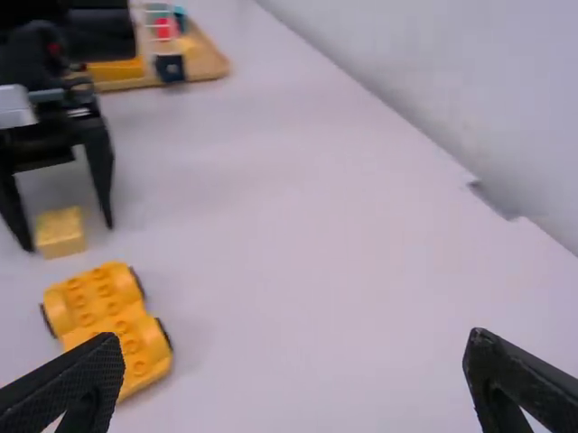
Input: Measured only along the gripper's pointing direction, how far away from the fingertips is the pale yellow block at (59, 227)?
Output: 7 in
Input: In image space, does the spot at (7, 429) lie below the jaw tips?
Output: yes
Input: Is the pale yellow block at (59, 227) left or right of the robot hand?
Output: left
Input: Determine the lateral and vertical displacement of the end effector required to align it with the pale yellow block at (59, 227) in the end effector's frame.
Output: left by 7 in, down by 2 in
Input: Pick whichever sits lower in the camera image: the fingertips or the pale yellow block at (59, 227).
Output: the fingertips
